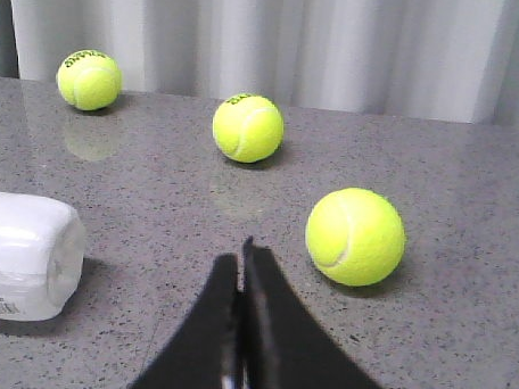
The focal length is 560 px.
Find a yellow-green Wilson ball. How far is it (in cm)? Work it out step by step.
Position in the image: (355, 231)
Opposite edges: (339, 190), (371, 283)
Span in pixels = sqrt((371 - 339)^2 + (283 - 190)^2) = 98 px
Physical span ≈ 6.5 cm
Distance = focal length * physical span / span in pixels = 560 * 6.5 / 98 = 37.1 cm
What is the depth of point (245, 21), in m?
0.650
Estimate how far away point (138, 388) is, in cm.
6.9
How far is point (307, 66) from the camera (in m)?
0.689
